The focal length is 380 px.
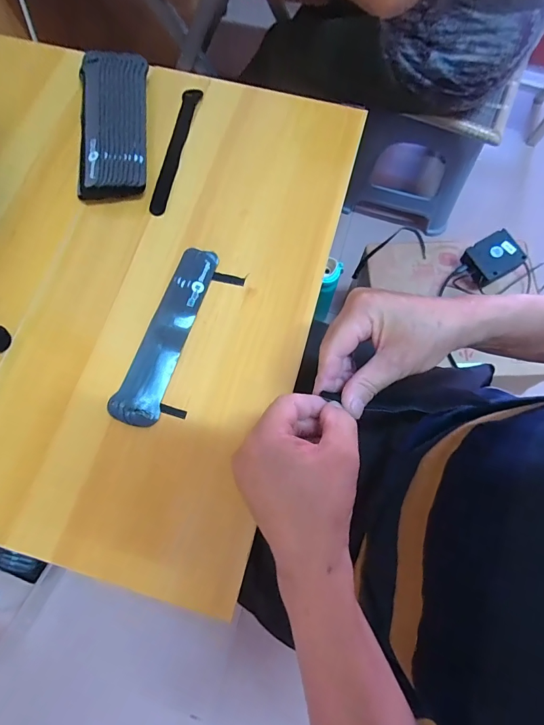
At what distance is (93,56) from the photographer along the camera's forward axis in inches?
18.99

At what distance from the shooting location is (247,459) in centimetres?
25.5

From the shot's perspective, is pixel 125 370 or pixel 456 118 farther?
pixel 456 118

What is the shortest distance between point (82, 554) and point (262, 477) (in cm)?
19.9

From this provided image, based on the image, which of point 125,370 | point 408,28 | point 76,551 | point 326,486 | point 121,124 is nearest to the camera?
point 326,486

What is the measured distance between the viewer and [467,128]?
0.74 m

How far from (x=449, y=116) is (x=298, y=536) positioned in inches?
31.98

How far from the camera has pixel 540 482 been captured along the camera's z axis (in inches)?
9.77

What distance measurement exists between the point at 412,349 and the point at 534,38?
2.204ft

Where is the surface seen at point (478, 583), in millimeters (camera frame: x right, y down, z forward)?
(140, 150, 259)

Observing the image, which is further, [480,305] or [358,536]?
[358,536]

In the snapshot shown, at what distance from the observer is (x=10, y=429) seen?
0.36 metres

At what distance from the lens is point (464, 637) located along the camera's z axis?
0.25 m

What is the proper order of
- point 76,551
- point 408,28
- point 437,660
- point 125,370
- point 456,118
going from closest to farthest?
point 437,660, point 76,551, point 125,370, point 408,28, point 456,118

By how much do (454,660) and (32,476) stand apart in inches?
14.33

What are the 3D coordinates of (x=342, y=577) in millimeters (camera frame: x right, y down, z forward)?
(43, 130, 230)

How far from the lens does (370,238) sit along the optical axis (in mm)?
1061

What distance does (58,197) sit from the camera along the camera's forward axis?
1.566ft

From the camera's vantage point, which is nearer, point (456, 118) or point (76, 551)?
point (76, 551)

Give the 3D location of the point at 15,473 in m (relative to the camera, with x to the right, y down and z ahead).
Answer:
(-0.232, 0.101, 0.345)

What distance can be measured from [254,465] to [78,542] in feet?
0.65

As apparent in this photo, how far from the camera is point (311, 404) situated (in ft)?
0.97

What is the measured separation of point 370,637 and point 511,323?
25.1 centimetres
